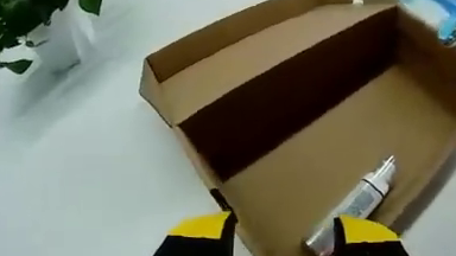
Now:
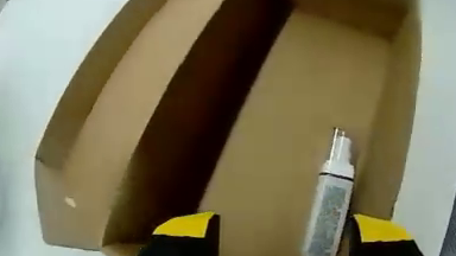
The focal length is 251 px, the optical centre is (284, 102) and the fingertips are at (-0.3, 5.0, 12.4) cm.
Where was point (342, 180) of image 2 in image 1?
[376, 192]
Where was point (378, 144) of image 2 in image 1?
[415, 183]
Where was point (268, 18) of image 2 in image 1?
[373, 60]
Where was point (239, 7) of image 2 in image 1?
[355, 42]
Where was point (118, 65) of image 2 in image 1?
[243, 39]
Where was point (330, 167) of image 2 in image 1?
[373, 179]
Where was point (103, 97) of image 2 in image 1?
[217, 56]
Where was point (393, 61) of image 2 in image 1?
[453, 130]
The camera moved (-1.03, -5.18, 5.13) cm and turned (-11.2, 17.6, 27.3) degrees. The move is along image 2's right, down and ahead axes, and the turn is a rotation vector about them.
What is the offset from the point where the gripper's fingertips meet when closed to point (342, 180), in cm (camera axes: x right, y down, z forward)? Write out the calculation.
Same point in image 1: (376, 192)
Lens distortion: noticeable, but triangulation still works here
With the camera's turn undone = (376, 192) rotated by (11.2, -17.6, -27.3) degrees = (312, 107)
Shift in y = 107 - 180 = -73 px
Pixels from centre = 107 - 102 = 5 px
Depth = (focal length * move down - pixels from centre * move ahead) / shift = (251 * (-5.18) - 5 * 5.13) / (-73) = (-1300.18 - 25.65) / (-73) = -1325.83 / (-73) = 18.2 cm
Right of the camera ~ 4.4 cm
Down from the camera ~ 6.0 cm
Offset = (right, down, depth) - fingertips = (4.4, 6.0, 18.2) - (-0.3, 5.0, 12.4) = (4.7, 1.0, 5.8) cm
Would closing now pinch that exact spot? no
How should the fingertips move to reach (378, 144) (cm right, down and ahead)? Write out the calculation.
Same point in image 1: (415, 183)
Lens distortion: noticeable, but triangulation still works here
With the camera's turn undone = (415, 183) rotated by (11.2, -17.6, -27.3) degrees = (337, 84)
Shift in y = 84 - 144 = -60 px
Pixels from centre = 84 - 102 = -18 px
Depth = (focal length * move down - pixels from centre * move ahead) / shift = (251 * (-5.18) - (-18) * 5.13) / (-60) = (-1300.18 - (-92.34)) / (-60) = -1207.84 / (-60) = 20.1 cm
Right of the camera ~ 8.0 cm
Down from the camera ~ 3.6 cm
Offset = (right, down, depth) - fingertips = (8.0, 3.6, 20.1) - (-0.3, 5.0, 12.4) = (8.3, -1.4, 7.7) cm
Would closing now pinch that exact spot? no
